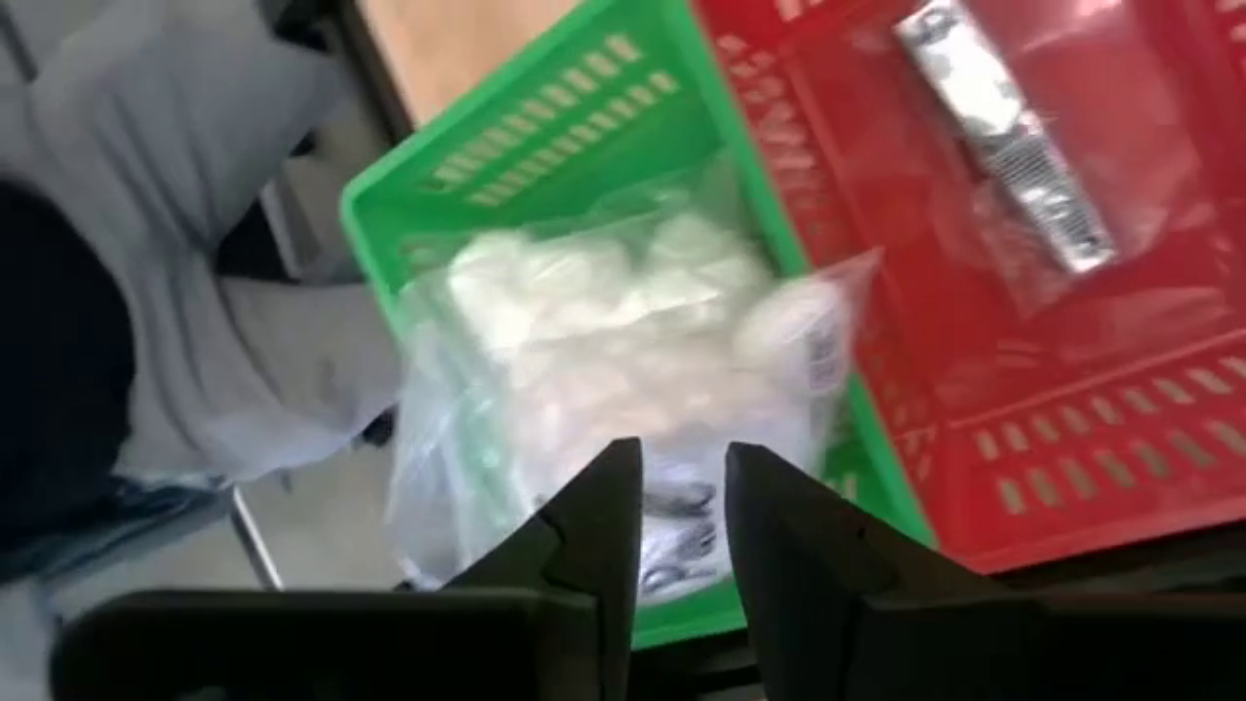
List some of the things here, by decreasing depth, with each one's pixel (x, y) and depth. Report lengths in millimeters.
clear plastic bag: [513, 250]; 174 mm
green plastic basket: [620, 94]; 173 mm
white cotton ball: [481, 285]; 171 mm
white cotton ball: [571, 267]; 165 mm
white cotton ball: [569, 318]; 160 mm
white cotton ball: [528, 367]; 159 mm
clear plastic bag: [1056, 199]; 158 mm
white cotton ball: [538, 419]; 156 mm
red plastic basket: [1114, 413]; 155 mm
white cotton ball: [631, 310]; 154 mm
white cotton ball: [586, 384]; 152 mm
white cotton ball: [635, 413]; 147 mm
white cotton ball: [690, 357]; 145 mm
white cotton ball: [725, 398]; 141 mm
white cotton ball: [801, 333]; 136 mm

